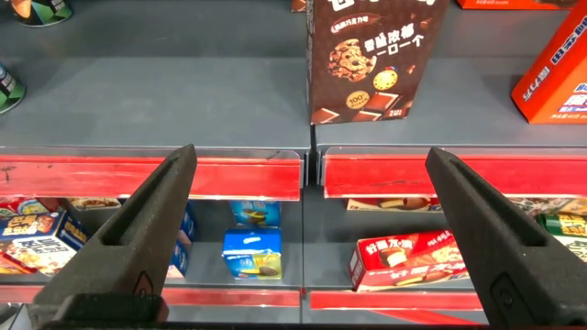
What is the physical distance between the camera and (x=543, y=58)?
0.278 meters

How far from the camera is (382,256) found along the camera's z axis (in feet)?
1.838

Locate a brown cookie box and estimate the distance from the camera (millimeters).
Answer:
(375,56), 241 millimeters

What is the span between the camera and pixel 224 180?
11.13 inches

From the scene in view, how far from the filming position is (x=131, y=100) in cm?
31.1

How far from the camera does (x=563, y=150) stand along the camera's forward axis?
277 mm

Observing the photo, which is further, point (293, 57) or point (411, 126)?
point (293, 57)

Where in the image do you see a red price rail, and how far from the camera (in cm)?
(229, 174), 28.0 cm

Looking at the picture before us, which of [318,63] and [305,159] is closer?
[318,63]

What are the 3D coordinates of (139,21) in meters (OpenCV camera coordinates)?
(-0.210, -0.197, 0.411)

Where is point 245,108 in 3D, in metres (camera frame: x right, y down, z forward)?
(-0.048, -0.057, 0.307)

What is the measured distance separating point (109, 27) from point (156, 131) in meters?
0.228

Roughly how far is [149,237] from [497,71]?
1.345ft

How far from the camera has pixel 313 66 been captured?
0.238 meters

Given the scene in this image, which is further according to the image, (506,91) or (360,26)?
(506,91)

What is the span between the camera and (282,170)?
11.05 inches

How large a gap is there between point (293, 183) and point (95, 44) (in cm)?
31.7

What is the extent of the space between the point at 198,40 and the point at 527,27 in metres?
0.450

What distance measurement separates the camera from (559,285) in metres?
0.067
